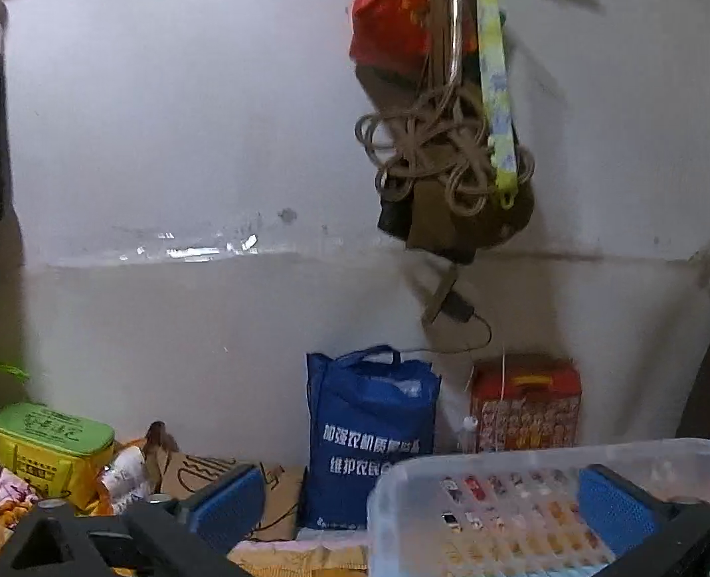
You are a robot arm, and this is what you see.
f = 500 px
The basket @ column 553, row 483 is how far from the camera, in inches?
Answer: Around 11.9 inches
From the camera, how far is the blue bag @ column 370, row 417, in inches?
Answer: Around 35.7 inches
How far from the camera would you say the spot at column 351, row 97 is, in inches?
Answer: Around 38.8 inches
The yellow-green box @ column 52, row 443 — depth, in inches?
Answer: Around 32.9 inches
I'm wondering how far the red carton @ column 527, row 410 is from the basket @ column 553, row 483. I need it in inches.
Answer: Around 31.6 inches
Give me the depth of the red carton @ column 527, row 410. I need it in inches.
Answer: Around 41.4 inches
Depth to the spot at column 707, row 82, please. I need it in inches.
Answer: Around 41.5 inches
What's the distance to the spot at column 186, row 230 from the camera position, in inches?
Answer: Around 38.6 inches
